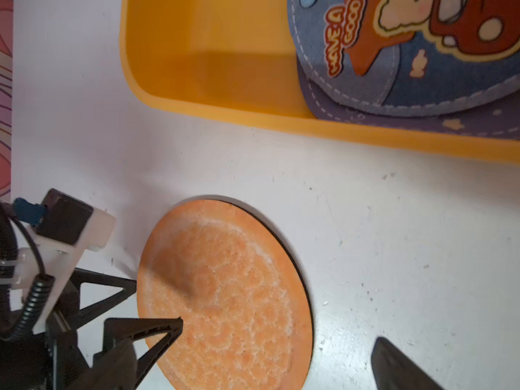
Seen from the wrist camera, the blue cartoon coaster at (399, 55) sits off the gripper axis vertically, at 0.10 metres up.
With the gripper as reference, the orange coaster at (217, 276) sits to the left.
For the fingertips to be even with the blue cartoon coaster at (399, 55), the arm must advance 0.11 metres.
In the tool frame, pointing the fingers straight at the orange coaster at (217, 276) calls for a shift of 0.04 metres left and 0.08 metres down.
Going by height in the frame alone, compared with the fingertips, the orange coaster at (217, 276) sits higher.
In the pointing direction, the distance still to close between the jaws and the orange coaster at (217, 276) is 0.13 metres.
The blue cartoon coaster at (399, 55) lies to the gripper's right.
